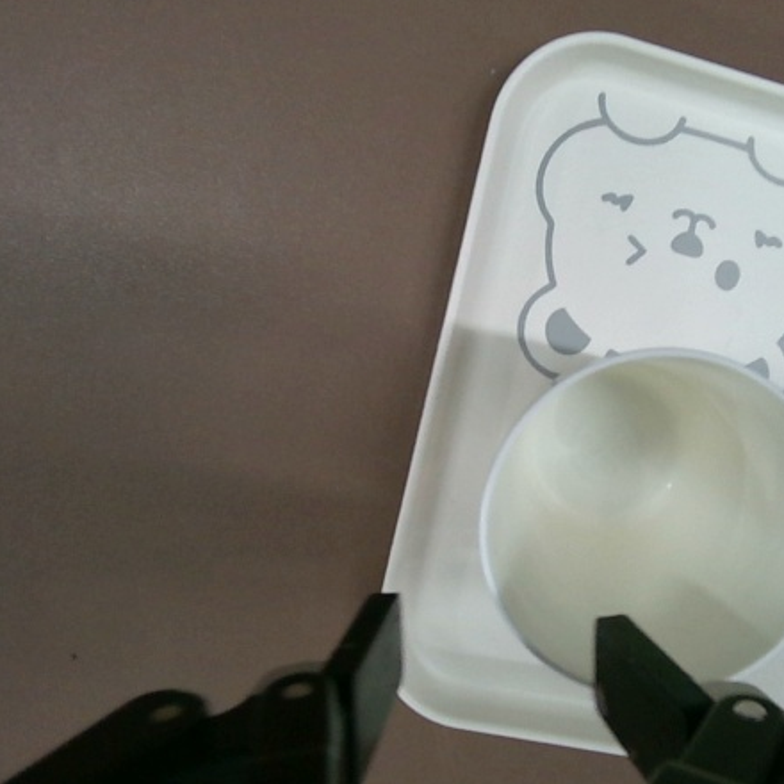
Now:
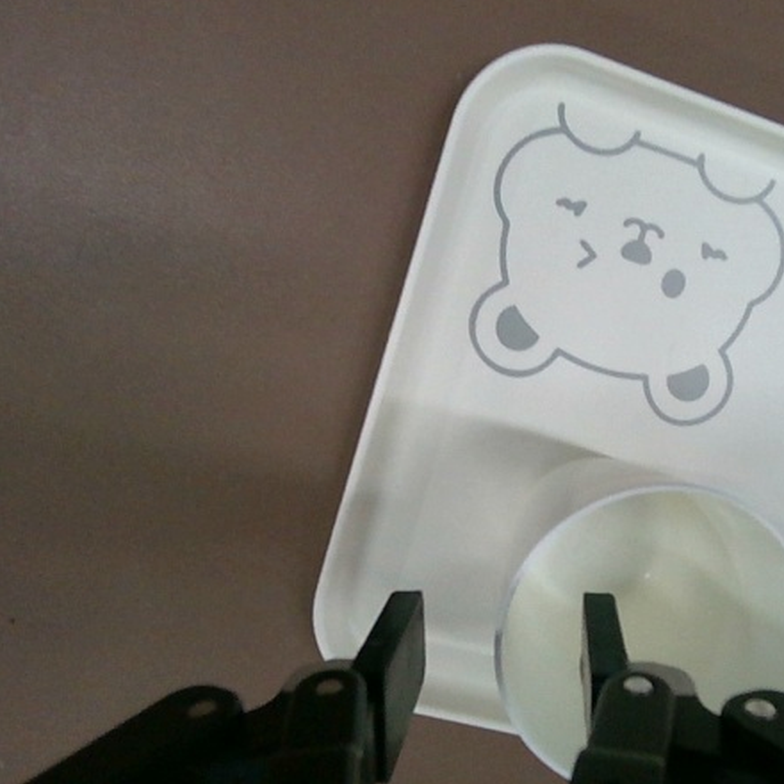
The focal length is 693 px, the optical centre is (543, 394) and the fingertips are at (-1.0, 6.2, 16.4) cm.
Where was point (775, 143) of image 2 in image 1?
out of view
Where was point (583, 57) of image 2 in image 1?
[624, 44]
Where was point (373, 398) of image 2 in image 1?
[425, 409]
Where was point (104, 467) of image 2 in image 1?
[151, 494]
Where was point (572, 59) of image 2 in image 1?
[613, 46]
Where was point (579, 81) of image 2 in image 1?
[621, 68]
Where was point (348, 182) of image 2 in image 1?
[385, 190]
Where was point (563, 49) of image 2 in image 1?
[604, 36]
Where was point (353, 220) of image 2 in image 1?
[393, 229]
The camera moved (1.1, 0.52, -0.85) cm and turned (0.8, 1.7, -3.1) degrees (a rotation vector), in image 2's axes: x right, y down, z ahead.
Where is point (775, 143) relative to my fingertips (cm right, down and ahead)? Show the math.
In image 1: out of view, so can't triangulate
Depth by eye ≈ 23.0 cm
Right of the camera = (x − centre x) × depth / focal length = (775 − 543) × 23.0 / 693 = 7.7 cm
Down from the camera = (y − centre y) × depth / focal length = (143 − 394) × 23.0 / 693 = -8.3 cm
Offset = (right, down, depth) − fingertips = (7.7, -8.3, 23.0) − (-1.0, 6.2, 16.4) = (8.7, -14.5, 6.6) cm
Would closing now pinch that exact spot? no
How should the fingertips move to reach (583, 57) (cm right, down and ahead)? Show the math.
In image 1: (624, 44)
Lens distortion: small
Without the rotation = (624, 44) rotated by (-0.8, -1.7, 3.1) degrees = (621, 61)
Parallax in x = 621 − 583 = 38 px
Pixels from centre = 621 − 543 = 78 px
Depth = (focal length × move right − pixels from centre × move ahead) / parallax = (693 × 1.1 − 78 × (-0.85)) / 38 = (762.3 − (-66.3)) / 38 = 828.6 / 38 = 21.8 cm
Right of the camera = (x − centre x) × depth / focal length = (583 − 543) × 21.8 / 693 = 1.3 cm
Down from the camera = (y − centre y) × depth / focal length = (57 − 394) × 21.8 / 693 = -10.6 cm
Offset = (right, down, depth) − fingertips = (1.3, -10.6, 21.8) − (-1.0, 6.2, 16.4) = (2.3, -16.8, 5.4) cm
Would closing now pinch that exact spot? no
